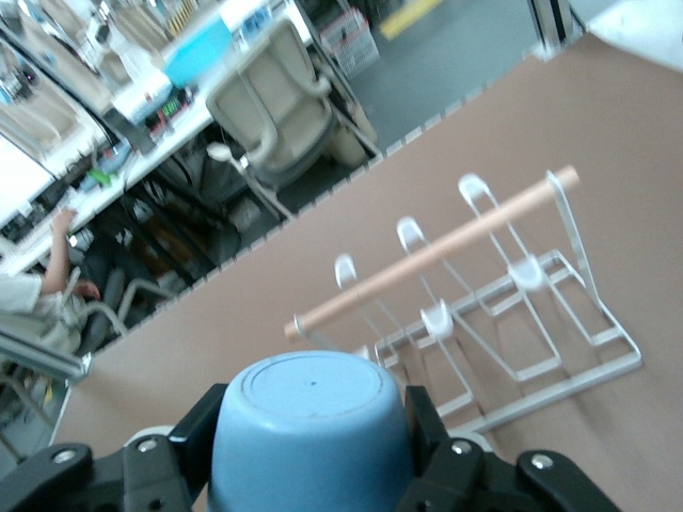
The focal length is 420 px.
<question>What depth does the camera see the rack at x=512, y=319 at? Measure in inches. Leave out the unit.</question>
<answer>17</answer>
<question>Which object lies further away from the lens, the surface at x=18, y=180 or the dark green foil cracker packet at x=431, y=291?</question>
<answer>not in view</answer>
